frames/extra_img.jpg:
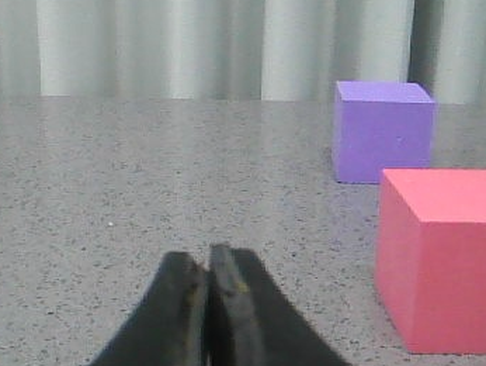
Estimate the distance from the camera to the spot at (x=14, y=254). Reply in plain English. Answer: 373 mm.
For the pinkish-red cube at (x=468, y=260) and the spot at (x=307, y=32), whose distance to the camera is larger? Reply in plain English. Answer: The farther one is the spot at (x=307, y=32).
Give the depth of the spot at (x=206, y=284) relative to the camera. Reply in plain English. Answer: Estimated at 113 mm.
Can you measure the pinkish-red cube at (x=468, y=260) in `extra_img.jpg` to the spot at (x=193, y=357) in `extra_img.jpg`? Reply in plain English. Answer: Best guess: 222 mm.
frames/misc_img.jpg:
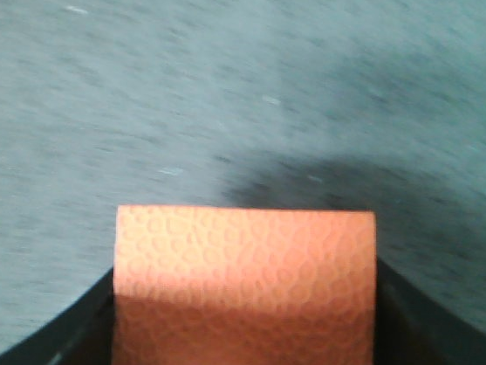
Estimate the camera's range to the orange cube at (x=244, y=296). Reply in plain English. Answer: Approximately 89 mm.
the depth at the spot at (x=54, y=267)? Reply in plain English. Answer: Depth: 180 mm.
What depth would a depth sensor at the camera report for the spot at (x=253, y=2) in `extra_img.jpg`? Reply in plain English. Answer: 694 mm.
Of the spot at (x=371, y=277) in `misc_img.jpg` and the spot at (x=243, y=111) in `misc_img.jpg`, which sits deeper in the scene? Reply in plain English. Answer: The spot at (x=243, y=111) in `misc_img.jpg`.
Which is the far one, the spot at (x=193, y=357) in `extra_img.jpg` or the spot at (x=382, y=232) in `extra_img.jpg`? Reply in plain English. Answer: The spot at (x=382, y=232) in `extra_img.jpg` is farther.
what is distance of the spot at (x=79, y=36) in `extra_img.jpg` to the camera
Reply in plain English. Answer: Close to 696 mm.
